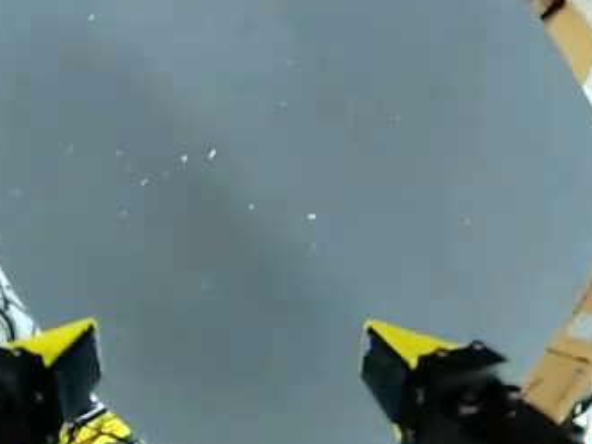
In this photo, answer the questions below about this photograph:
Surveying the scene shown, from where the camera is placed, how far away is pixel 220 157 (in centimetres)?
29.8

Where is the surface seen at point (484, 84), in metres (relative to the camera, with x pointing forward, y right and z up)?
(0.359, 0.216, 0.142)

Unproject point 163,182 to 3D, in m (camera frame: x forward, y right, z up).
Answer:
(0.288, -0.107, 0.031)

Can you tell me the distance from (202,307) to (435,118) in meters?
0.28

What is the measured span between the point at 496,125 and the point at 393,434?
334 mm

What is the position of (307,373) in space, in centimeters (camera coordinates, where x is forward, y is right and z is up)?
(30.9, 1.4, -13.2)

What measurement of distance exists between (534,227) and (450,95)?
0.588ft

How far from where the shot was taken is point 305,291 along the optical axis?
310mm

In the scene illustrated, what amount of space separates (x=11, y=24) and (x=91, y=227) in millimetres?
237

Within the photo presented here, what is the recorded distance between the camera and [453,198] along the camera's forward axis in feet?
1.13

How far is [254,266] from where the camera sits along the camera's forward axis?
11.88 inches

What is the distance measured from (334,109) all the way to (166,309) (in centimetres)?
22.2

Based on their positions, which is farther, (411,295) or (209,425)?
(411,295)

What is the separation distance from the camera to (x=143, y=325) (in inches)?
11.12

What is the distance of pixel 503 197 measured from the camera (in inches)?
14.11

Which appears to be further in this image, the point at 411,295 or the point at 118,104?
the point at 411,295

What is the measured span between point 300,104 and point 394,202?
0.395 ft

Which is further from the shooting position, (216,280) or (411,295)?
(411,295)

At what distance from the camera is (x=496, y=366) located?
0.234ft

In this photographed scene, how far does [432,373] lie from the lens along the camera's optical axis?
7.4cm

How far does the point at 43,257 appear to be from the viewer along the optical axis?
26.6 centimetres
